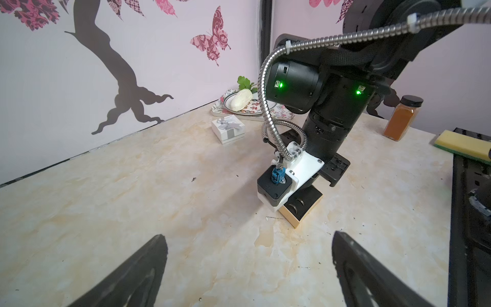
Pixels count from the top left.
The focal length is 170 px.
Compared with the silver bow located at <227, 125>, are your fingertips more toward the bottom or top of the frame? bottom
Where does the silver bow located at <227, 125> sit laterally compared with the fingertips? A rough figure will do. 0.05 m to the left
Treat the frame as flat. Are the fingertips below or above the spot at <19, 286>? above
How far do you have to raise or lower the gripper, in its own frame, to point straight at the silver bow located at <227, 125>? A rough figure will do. 0.08 m down
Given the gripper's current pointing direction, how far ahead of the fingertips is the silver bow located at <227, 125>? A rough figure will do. 0.39 m
